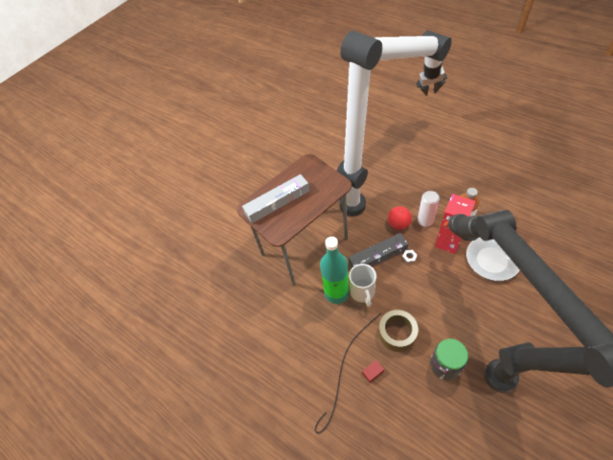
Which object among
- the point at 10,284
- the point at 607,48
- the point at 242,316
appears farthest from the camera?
the point at 607,48

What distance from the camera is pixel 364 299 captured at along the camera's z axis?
4.167 feet

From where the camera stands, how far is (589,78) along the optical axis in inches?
68.02

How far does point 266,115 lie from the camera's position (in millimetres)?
1807

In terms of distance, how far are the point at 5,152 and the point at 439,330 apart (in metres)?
1.934

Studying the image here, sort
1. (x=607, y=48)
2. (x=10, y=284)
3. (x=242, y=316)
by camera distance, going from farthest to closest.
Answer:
(x=607, y=48), (x=10, y=284), (x=242, y=316)

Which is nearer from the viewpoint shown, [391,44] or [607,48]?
[391,44]

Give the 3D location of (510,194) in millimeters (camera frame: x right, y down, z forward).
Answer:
(708, -124, 1451)

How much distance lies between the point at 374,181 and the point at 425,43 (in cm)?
50.3

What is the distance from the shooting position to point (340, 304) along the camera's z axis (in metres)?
1.291

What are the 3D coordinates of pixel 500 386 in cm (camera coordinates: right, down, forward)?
(50.1, 40.4, 108.2)

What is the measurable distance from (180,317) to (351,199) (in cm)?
67.5

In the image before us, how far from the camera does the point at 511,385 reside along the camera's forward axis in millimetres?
1080

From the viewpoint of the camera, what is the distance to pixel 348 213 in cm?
145.3

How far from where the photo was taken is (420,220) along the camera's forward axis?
4.599 feet

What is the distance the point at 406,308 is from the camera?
4.140ft

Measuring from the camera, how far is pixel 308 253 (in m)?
1.403

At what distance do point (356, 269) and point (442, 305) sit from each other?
27.6 cm

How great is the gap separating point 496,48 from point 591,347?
5.400 feet

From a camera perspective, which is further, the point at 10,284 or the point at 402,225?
the point at 10,284

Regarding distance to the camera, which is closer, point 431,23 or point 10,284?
point 10,284

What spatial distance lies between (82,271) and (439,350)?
1193 millimetres

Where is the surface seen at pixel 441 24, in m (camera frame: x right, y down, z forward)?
(0.656, -1.001, 2.042)
